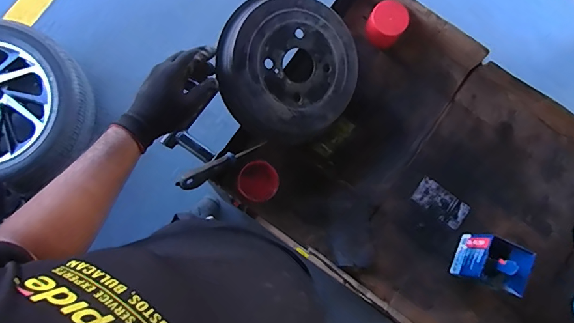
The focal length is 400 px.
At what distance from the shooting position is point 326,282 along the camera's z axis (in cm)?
143.6

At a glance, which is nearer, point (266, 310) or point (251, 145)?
point (266, 310)

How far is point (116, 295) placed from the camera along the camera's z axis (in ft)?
0.844

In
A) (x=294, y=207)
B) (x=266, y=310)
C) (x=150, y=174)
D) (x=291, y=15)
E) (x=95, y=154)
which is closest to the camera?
(x=266, y=310)

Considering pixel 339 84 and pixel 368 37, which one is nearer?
pixel 339 84

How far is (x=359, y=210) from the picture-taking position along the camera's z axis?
2.310 ft

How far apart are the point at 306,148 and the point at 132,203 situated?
815 mm

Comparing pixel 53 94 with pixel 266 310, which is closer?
pixel 266 310

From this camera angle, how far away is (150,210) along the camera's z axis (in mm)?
1315

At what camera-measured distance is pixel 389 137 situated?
73.2 cm

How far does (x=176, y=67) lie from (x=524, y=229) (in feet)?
2.146

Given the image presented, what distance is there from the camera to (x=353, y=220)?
70.0 cm

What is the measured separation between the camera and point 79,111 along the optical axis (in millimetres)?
1368

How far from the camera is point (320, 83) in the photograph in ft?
2.145

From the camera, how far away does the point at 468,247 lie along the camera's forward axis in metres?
0.682

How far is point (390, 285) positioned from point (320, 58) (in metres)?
0.401

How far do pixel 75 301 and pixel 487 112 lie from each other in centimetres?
73.8

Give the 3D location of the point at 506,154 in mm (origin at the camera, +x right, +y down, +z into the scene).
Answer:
(397, -13, 740)

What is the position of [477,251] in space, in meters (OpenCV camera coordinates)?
(0.308, 0.146, 0.654)

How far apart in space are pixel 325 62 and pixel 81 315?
0.526 meters

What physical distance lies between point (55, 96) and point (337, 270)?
1177 millimetres

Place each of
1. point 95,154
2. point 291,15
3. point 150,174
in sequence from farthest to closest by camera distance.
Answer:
1. point 150,174
2. point 291,15
3. point 95,154

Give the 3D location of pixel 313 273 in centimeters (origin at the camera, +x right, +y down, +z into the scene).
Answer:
(9.7, 40.7, 144.5)
